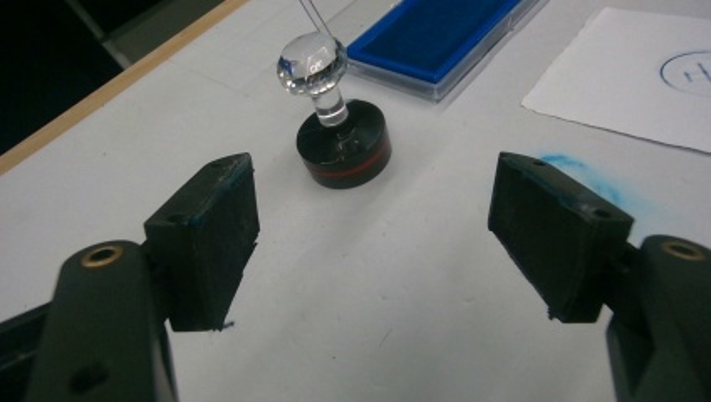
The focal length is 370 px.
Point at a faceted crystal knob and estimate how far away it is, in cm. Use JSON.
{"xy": [312, 62], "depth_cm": 16.5}
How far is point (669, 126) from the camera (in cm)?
17.7
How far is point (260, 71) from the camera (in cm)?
31.5
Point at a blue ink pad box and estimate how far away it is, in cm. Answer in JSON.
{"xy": [423, 46], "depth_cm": 24.8}
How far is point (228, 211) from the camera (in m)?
0.09
